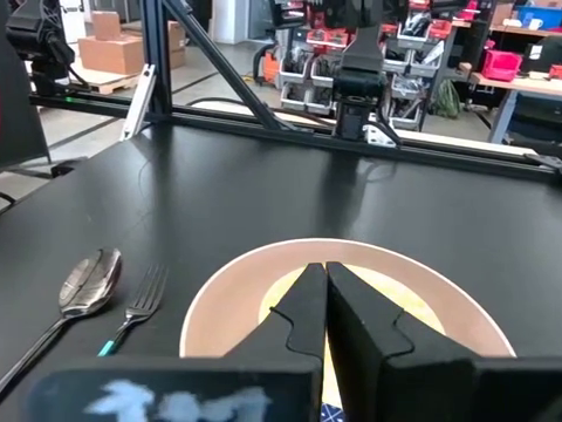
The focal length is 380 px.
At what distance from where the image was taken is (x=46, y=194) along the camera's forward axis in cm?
45.8

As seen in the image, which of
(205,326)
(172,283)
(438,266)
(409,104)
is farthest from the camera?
(409,104)

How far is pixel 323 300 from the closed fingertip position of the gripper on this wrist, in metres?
0.03

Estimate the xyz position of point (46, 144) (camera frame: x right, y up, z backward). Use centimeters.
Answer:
(-146.2, 41.1, -237.7)

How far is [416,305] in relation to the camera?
25.5 cm

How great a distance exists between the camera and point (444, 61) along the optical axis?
6.794ft

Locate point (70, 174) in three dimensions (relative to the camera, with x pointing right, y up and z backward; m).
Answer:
(-0.279, 0.049, -0.507)

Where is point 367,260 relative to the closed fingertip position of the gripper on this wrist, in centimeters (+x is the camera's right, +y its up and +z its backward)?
(6.3, -2.4, -22.3)

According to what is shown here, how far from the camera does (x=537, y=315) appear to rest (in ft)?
1.14

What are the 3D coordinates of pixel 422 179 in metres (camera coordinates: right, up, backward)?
(0.223, 0.049, -0.594)

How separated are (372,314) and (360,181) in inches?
20.17

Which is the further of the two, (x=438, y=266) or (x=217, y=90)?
(x=217, y=90)

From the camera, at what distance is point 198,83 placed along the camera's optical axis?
3.45 metres

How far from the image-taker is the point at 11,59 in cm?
206.0

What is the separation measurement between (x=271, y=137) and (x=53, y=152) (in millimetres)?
2298

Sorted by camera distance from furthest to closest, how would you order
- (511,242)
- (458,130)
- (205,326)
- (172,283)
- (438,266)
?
1. (458,130)
2. (511,242)
3. (438,266)
4. (172,283)
5. (205,326)

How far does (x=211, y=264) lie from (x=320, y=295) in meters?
0.30

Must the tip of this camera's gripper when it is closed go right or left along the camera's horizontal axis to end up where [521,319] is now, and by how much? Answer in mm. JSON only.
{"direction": "right", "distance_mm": 209}

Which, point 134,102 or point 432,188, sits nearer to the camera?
point 432,188

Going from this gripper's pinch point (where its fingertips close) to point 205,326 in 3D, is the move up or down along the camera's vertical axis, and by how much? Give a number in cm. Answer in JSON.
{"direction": "down", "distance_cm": 6.1}

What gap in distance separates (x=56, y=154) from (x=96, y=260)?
2515mm

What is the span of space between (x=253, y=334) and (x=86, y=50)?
409.7 cm

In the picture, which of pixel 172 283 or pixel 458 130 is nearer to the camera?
pixel 172 283

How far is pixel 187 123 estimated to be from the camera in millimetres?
711

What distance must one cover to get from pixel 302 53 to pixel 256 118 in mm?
1751

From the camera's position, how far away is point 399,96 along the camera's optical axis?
6.852ft

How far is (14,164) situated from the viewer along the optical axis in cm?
225.4
